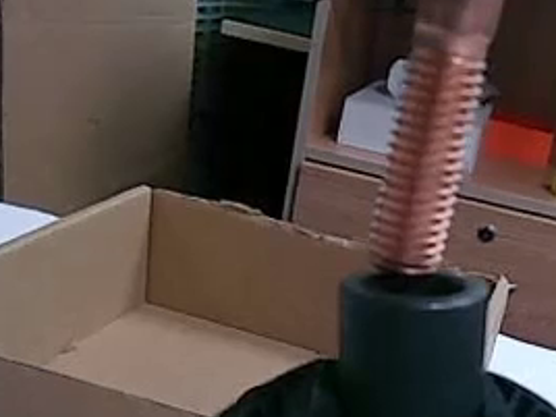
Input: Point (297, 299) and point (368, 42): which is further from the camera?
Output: Point (368, 42)
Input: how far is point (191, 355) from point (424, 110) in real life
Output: 267 millimetres
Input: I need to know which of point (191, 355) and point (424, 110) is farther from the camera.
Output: Point (191, 355)
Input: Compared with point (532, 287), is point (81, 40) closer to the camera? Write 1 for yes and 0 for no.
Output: 0
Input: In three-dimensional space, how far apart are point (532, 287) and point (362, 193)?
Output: 251 millimetres
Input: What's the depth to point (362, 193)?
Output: 1215 millimetres
